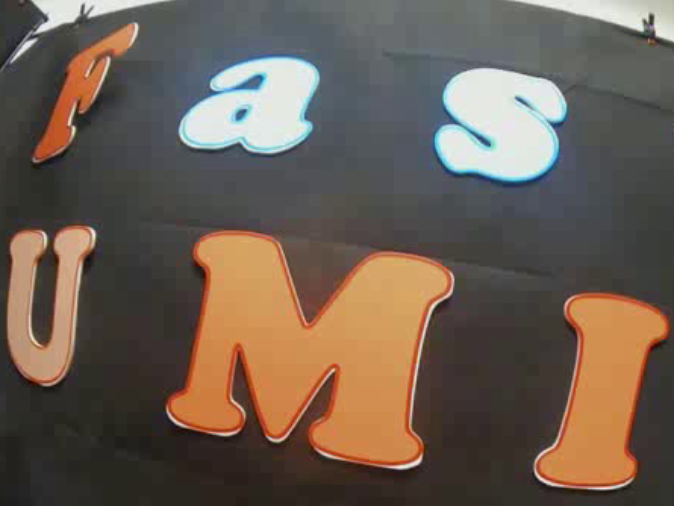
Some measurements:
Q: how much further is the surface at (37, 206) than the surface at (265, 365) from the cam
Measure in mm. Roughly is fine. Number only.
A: 162
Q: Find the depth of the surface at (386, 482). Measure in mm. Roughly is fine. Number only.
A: 562
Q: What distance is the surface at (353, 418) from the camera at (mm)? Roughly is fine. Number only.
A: 582
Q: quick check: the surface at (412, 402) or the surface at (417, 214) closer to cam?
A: surface at (412, 402)
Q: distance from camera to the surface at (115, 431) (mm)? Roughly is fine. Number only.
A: 625
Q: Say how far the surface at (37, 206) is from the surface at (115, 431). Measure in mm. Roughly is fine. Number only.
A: 480
